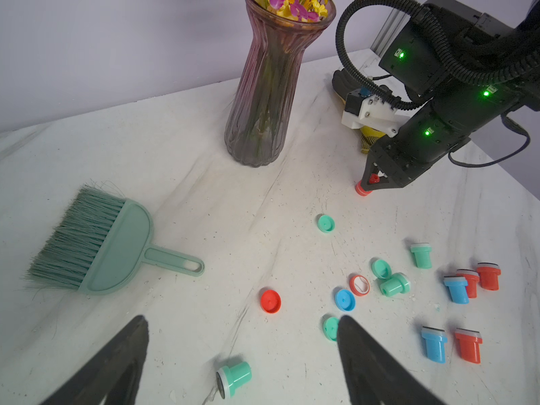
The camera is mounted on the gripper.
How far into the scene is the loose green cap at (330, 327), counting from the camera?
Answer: 30.6 cm
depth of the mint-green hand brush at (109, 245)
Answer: 27.0 cm
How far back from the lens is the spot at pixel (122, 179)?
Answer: 32.1 cm
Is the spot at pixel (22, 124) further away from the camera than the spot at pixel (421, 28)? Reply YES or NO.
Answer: YES
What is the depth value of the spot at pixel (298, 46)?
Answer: 24.4 cm
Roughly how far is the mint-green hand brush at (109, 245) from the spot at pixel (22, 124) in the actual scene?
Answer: 26.9 cm
